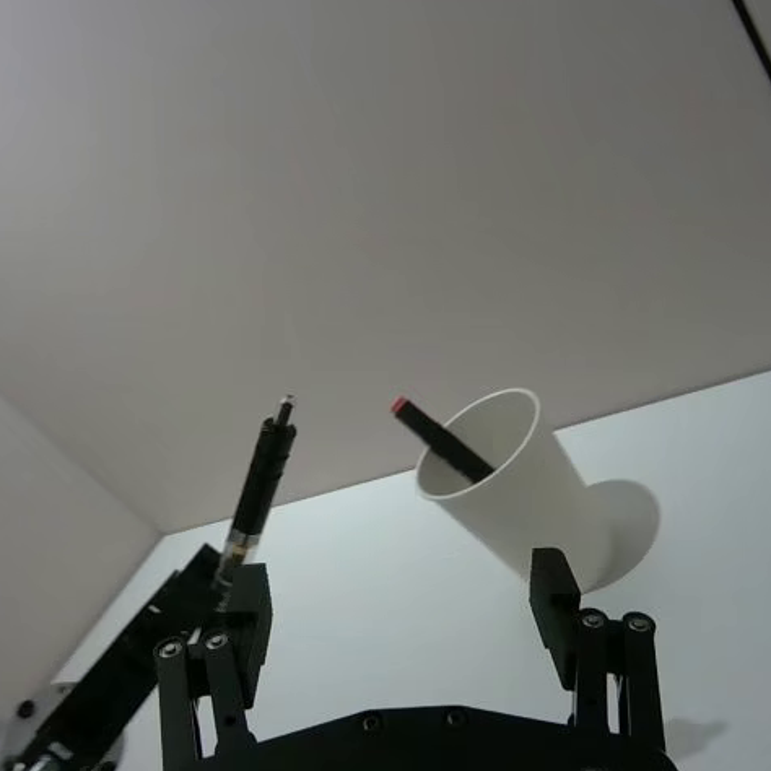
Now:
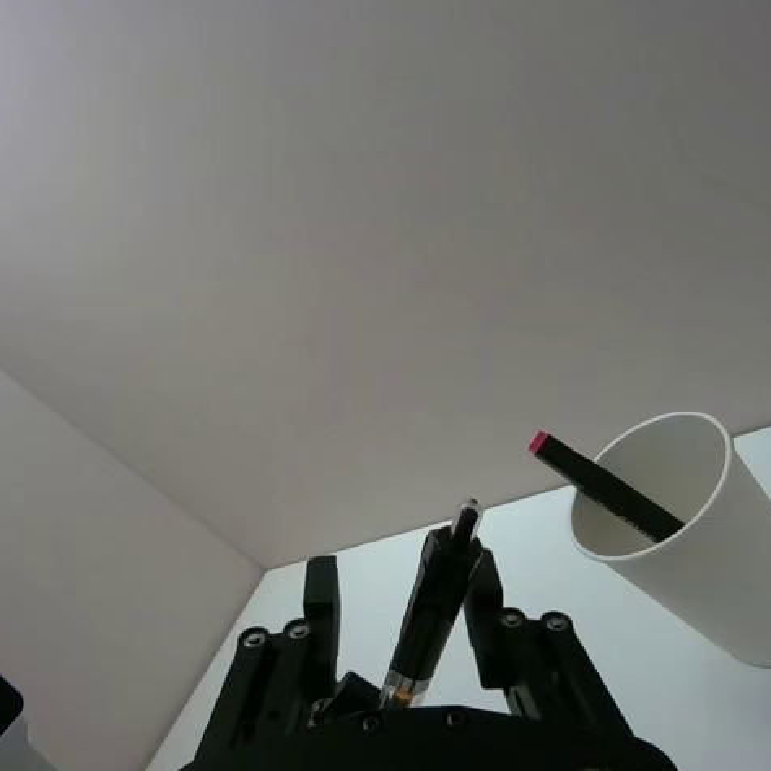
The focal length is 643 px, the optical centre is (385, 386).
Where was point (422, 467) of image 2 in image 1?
[312, 438]
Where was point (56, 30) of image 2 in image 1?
out of view
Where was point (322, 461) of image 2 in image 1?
[221, 427]
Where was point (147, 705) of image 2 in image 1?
[28, 654]
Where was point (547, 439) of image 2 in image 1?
[406, 404]
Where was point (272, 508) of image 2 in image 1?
[170, 472]
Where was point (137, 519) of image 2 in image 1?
[34, 474]
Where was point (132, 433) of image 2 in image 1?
[36, 390]
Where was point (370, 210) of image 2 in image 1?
[276, 196]
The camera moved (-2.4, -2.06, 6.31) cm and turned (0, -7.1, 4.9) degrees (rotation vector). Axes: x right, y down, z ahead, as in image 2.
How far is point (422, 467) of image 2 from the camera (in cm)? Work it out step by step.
Same point in image 1: (312, 438)
Lens distortion: small
Corrected for the turn = (312, 438) rotated by (0, 7.1, -4.9) degrees = (397, 440)
Parallax in y = 440 - 467 = -27 px
Pixels from centre = 440 - 386 = 54 px
Depth = (focal length · move down - pixels from centre · move ahead) / parallax = (643 · (-2.06) - 54 · 6.31) / (-27) = (-1324.58 - 340.74) / (-27) = -1665.32 / (-27) = 61.7 cm
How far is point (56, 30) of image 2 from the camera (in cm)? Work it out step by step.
Same point in image 1: out of view, so can't triangulate
Depth by eye ≈ 42.0 cm
